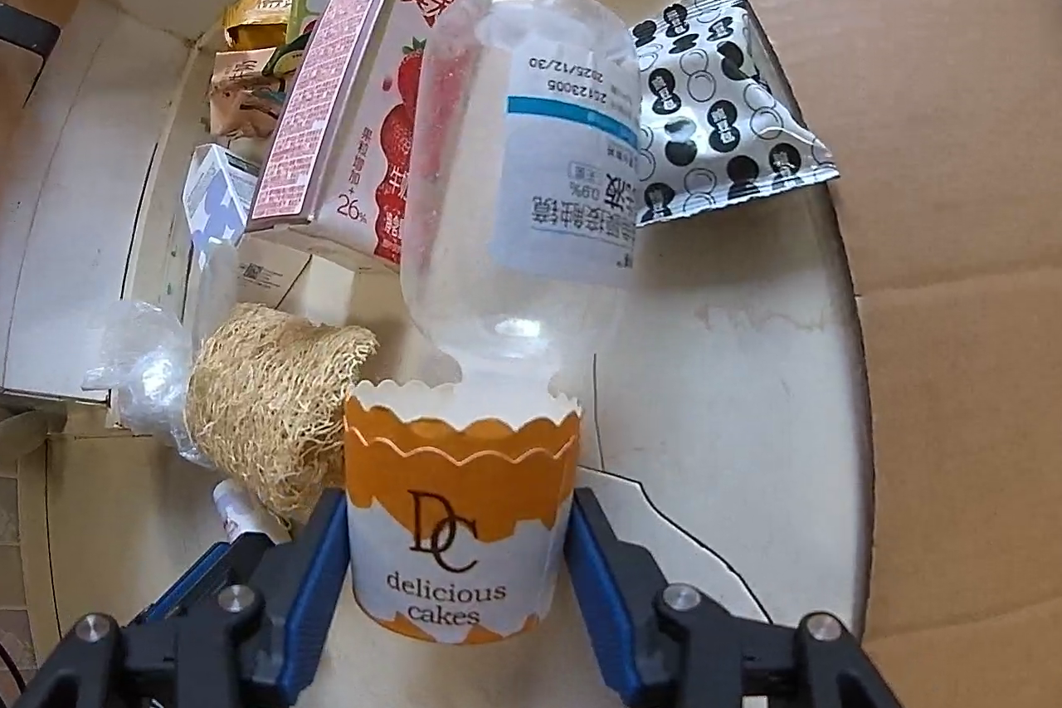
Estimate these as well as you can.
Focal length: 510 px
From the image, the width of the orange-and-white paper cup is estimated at 1.7 in.
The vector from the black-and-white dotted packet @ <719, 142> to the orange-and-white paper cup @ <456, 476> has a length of 3.8 in.
